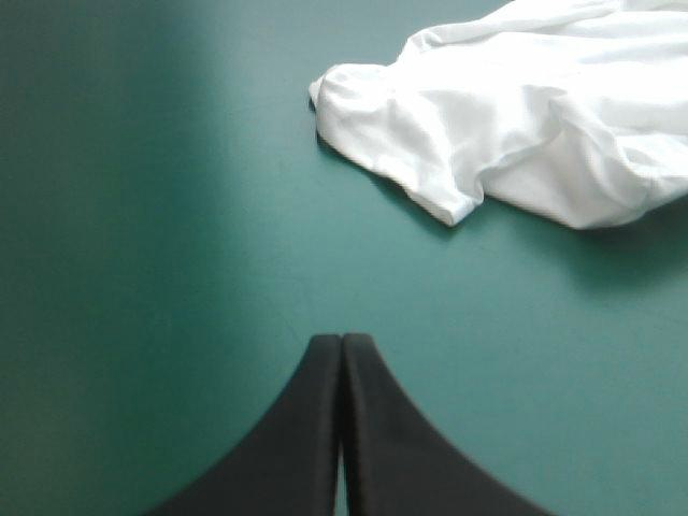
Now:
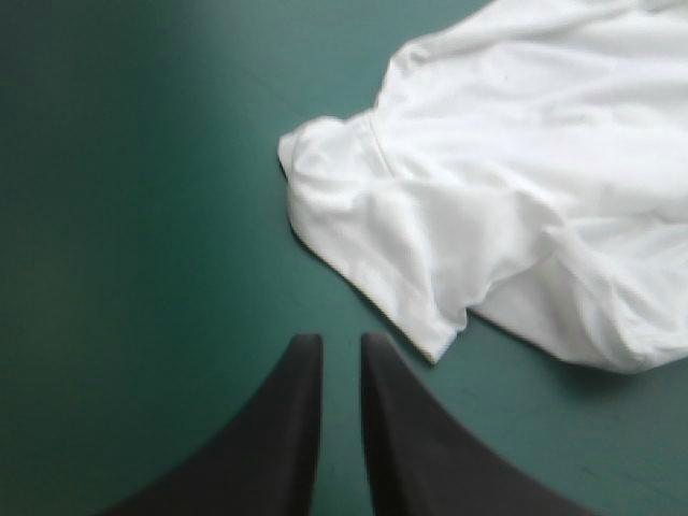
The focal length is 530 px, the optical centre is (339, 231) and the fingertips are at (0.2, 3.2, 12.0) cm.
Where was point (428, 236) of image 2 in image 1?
[445, 130]
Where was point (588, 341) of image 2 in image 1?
[597, 189]
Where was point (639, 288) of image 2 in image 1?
[641, 149]
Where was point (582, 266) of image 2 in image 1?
[587, 121]
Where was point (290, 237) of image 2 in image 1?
[319, 150]
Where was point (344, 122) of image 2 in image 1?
[368, 64]
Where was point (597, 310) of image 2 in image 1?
[603, 159]
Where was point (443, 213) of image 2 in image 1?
[458, 109]
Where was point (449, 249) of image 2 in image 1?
[465, 136]
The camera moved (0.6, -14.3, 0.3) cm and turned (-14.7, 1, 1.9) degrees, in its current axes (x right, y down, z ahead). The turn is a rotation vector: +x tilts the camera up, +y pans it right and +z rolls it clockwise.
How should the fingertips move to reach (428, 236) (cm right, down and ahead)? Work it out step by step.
Match in image 1: (445, 130)
Lens distortion: small
Corrected for the turn = (445, 130) rotated by (14.7, -1, -1.9) degrees = (438, -25)
Disparity in y = -25 - 236 = -261 px
Pixels from centre = -25 - 231 = -256 px
Depth = (focal length × move down - pixels from centre × move ahead) / disparity = (530 × (-14.3) - (-256) × 0.3) / (-261) = (-7579 - (-76.8)) / (-261) = -7502.2 / (-261) = 28.7 cm
Right of the camera = (x - centre x) × depth / focal length = (428 - 339) × 28.7 / 530 = 4.8 cm
Down from the camera = (y - centre y) × depth / focal length = (236 - 231) × 28.7 / 530 = 0.3 cm
Offset = (right, down, depth) - fingertips = (4.8, 0.3, 28.7) - (0.2, 3.2, 12.0) = (4.6, -2.9, 16.7) cm
Between the fingers? no
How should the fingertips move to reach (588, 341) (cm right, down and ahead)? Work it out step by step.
Match in image 1: (597, 189)
Lens distortion: small
Corrected for the turn = (597, 189) rotated by (14.7, -1, -1.9) degrees = (596, 38)
Disparity in y = 38 - 341 = -303 px
Pixels from centre = 38 - 231 = -193 px
Depth = (focal length × move down - pixels from centre × move ahead) / disparity = (530 × (-14.3) - (-193) × 0.3) / (-303) = (-7579 - (-57.9)) / (-303) = -7521.1 / (-303) = 24.8 cm
Right of the camera ≈ 11.5 cm
Down from the camera ≈ 5.1 cm
Offset = (right, down, depth) - fingertips = (11.5, 5.1, 24.8) - (0.2, 3.2, 12.0) = (11.3, 1.9, 12.8) cm
Between the fingers? no
